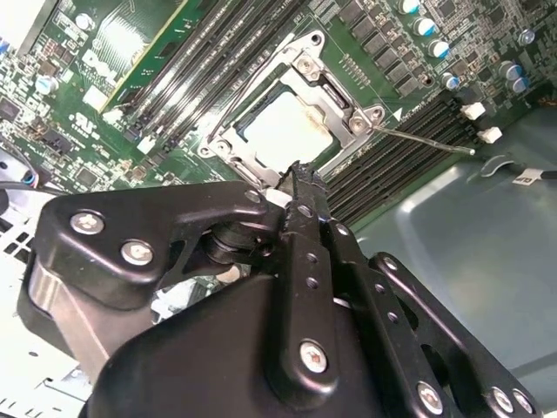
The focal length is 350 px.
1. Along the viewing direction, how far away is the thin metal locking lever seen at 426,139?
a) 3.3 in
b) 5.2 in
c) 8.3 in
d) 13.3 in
c) 8.3 in
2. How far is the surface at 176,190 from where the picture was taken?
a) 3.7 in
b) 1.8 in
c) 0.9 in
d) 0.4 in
a) 3.7 in
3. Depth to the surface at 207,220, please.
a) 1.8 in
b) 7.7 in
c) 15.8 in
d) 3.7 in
d) 3.7 in
